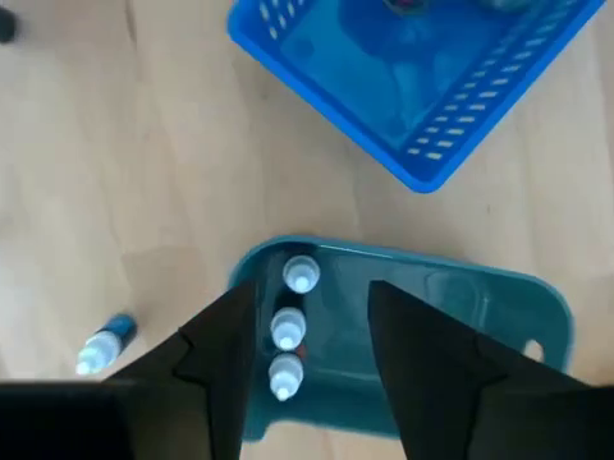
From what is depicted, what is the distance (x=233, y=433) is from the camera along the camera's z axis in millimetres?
77

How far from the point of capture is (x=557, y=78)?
23.0 cm

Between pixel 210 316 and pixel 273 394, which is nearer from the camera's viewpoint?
pixel 210 316

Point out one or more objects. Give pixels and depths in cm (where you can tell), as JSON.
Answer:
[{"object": "blue basket", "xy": [434, 115], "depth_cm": 22.5}, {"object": "teal tray", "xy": [536, 320], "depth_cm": 20.8}, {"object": "tabletop", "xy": [127, 192], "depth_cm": 23.3}, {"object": "teal bin", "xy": [472, 320]}, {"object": "loose bottle", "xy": [108, 343], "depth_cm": 21.5}]

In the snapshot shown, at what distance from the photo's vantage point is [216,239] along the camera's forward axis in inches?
9.40

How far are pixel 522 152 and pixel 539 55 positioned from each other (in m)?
0.070

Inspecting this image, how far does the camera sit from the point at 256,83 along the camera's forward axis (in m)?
0.225

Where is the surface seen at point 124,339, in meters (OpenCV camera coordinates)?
(-0.104, 0.062, 0.229)

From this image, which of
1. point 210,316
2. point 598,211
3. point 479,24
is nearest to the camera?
point 210,316

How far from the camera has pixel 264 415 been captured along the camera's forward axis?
211mm

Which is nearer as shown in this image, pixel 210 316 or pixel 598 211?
pixel 210 316

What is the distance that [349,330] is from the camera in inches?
9.74

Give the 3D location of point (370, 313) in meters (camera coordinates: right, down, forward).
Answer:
(0.016, 0.022, 0.110)

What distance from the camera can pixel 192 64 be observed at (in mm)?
222

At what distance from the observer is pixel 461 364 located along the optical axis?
65mm

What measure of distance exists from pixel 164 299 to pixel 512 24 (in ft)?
0.789

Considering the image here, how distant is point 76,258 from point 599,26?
0.315m

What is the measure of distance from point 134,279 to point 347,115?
15.4cm
